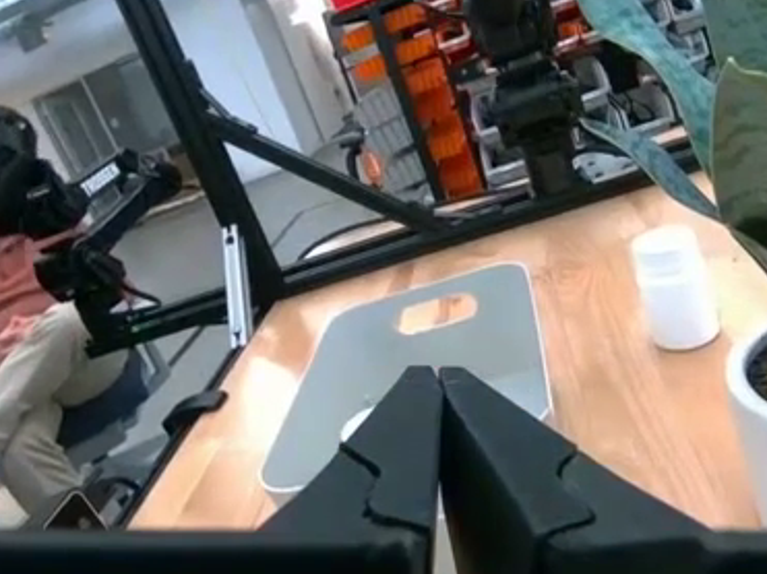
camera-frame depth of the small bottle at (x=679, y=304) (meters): 0.41
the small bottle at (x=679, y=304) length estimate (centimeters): 8
